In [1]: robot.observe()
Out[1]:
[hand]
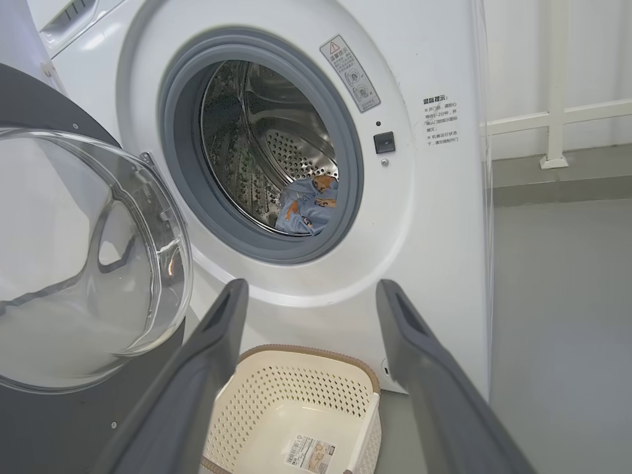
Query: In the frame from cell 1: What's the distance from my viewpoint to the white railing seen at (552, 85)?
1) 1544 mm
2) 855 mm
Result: 2
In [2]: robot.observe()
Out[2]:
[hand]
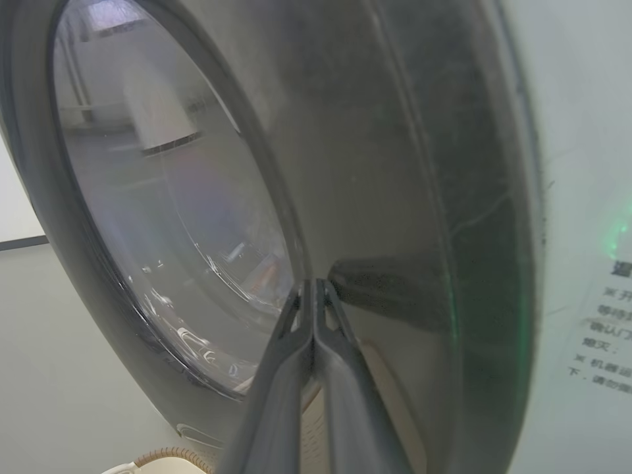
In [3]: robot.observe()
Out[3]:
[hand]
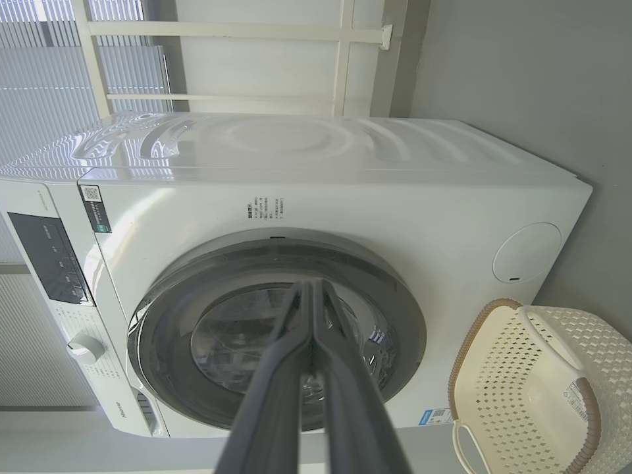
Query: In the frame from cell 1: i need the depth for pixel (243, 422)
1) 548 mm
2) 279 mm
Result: 1
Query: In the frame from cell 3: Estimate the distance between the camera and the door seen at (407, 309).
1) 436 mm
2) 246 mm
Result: 1
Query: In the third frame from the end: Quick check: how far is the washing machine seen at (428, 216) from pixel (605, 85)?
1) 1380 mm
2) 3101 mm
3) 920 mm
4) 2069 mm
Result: 3
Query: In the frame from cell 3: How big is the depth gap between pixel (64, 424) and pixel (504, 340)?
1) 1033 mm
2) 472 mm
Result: 1
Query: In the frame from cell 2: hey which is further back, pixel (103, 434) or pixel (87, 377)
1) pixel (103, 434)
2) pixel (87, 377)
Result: 2
